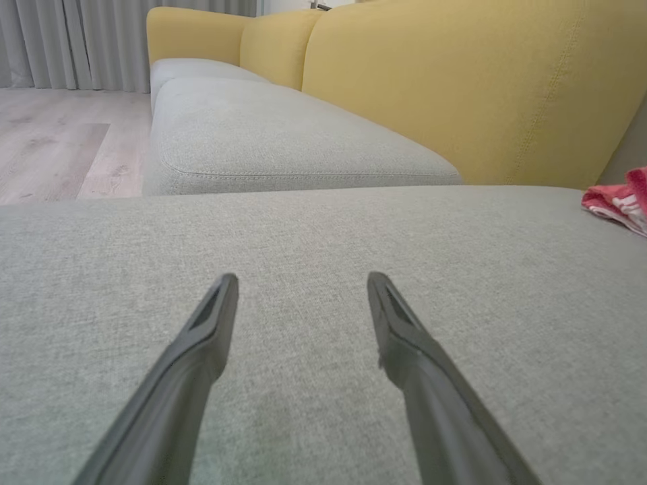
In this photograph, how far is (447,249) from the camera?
0.21 m

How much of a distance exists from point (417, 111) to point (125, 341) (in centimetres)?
84.4

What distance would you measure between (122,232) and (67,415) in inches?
4.80

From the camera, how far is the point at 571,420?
117mm

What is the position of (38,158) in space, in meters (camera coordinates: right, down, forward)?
(-1.150, -0.343, 1.233)

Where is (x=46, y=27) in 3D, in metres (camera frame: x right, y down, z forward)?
(-2.204, -1.728, 2.424)

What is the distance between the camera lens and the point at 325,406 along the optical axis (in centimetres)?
10.6

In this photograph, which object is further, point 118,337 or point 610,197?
point 610,197

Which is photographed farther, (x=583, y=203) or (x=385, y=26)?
(x=385, y=26)

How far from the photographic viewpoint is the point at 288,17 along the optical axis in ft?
5.15

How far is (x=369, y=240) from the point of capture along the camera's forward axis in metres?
0.21

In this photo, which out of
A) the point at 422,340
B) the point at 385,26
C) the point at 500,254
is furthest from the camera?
the point at 385,26

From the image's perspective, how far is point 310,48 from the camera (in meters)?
1.36

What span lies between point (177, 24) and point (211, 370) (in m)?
2.73

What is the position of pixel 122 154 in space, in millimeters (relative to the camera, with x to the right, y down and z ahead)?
(-889, -392, 1397)

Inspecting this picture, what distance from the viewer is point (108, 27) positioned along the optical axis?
8.548 ft

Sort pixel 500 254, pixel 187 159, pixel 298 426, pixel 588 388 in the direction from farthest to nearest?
pixel 187 159 > pixel 500 254 > pixel 588 388 > pixel 298 426

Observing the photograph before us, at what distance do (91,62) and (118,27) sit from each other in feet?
1.23

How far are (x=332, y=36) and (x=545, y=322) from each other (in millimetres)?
1294

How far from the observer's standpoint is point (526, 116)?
23.80 inches

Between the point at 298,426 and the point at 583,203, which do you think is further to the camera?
the point at 583,203

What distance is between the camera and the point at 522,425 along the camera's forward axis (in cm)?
11.2

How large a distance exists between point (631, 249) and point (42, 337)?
15.44 inches
